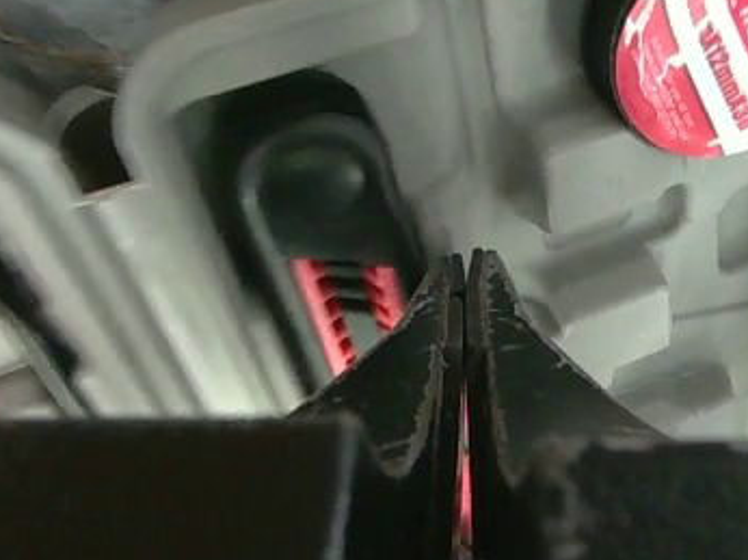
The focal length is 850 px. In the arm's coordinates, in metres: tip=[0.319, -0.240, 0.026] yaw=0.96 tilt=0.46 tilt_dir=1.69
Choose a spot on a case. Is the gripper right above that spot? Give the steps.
Case: pixel (636, 187)
Where the gripper would land: (447, 249)
Offset right in the image ≈ 0.033 m
Offset up in the image ≈ 0.012 m
Image right, in the arm's axes = (cos(yaw), sin(yaw)) = (cos(0.96), sin(0.96)) = (0.574, 0.819)
Image up, in the arm's axes = (-sin(yaw), cos(yaw)) = (-0.819, 0.574)
Move = offset right × image right + offset up × image up = 0.033 × (0.574, 0.819) + 0.012 × (-0.819, 0.574) = (0.009, 0.034) m
Goal = tip + move = (0.319, -0.240) + (0.009, 0.034) = (0.328, -0.206) m
Length of the move = √(0.009² + 0.034²) = 0.035 m
Lined up (within 0.02 m)? 0.035 ≥ 0.02, so no
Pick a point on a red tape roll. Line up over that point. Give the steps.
Red tape roll: pixel (736, 33)
Where the gripper would land: (447, 249)
Offset right in the image ≈ 0.041 m
Offset up in the image ≈ 0.044 m
Image right, in the arm's axes = (cos(yaw), sin(yaw)) = (cos(0.96), sin(0.96)) = (0.574, 0.819)
Image up, in the arm's axes = (-sin(yaw), cos(yaw)) = (-0.819, 0.574)
Move = offset right × image right + offset up × image up = 0.041 × (0.574, 0.819) + 0.044 × (-0.819, 0.574) = (-0.013, 0.059) m
Goal = tip + move = (0.319, -0.240) + (-0.013, 0.059) = (0.306, -0.181) m
Length of the move = √((-0.013)² + 0.059²) = 0.060 m
Lined up before moving (within 0.02 m)? 0.060 ≥ 0.02, so no
